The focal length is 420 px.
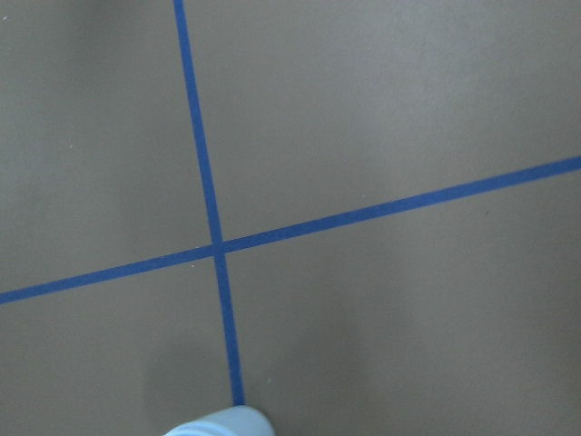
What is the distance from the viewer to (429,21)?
357 millimetres

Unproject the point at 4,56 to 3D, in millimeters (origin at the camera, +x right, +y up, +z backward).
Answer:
(-306, 171, -445)

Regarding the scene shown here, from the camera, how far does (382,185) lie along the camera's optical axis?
342 mm

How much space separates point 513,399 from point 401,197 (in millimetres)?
166

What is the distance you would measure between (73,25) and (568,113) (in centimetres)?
46.9

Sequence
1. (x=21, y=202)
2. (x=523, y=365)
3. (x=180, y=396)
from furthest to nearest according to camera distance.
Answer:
1. (x=21, y=202)
2. (x=180, y=396)
3. (x=523, y=365)

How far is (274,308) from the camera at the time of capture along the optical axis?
34.2 centimetres

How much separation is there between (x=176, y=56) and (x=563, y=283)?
0.38 meters

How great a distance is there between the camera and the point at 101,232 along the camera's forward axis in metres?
0.39

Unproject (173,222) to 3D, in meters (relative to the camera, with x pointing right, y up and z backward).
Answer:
(-0.104, -0.005, -0.373)

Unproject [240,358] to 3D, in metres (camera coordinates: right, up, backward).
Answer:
(-0.041, -0.115, -0.341)

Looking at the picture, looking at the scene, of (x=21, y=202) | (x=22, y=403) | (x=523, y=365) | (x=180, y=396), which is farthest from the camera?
(x=21, y=202)

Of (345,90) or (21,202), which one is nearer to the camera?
(345,90)

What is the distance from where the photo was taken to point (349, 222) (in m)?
0.34

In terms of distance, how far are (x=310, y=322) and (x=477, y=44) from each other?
0.27 meters

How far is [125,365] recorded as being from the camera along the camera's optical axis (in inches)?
14.15

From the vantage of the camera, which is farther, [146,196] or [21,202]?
[21,202]

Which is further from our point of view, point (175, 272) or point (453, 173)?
point (175, 272)

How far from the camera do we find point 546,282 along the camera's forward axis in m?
0.31

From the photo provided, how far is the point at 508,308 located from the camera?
308 millimetres

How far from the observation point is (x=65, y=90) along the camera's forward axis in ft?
1.38

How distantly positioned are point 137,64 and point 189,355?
0.914 feet

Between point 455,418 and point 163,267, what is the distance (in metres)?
0.26
